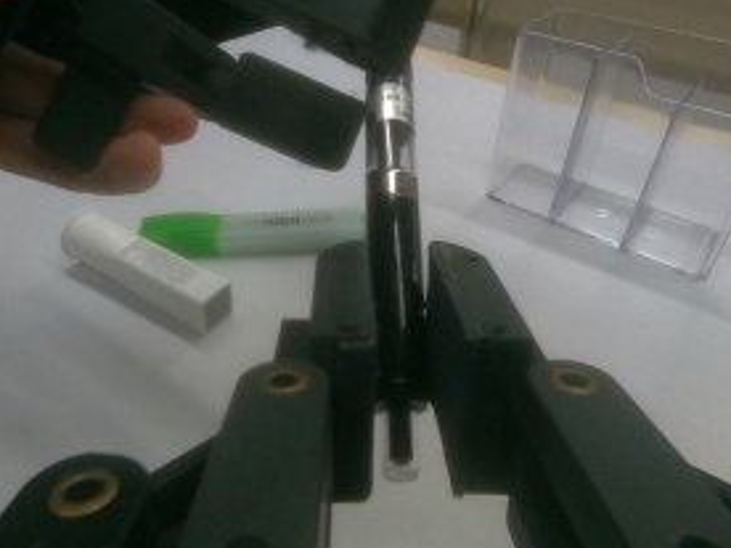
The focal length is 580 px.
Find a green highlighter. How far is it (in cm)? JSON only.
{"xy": [250, 231], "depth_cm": 29.4}
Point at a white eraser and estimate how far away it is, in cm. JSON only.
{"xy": [144, 274], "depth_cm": 25.4}
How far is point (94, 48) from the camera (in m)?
0.148
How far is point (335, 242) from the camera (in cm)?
29.9
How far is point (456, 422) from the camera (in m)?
0.076
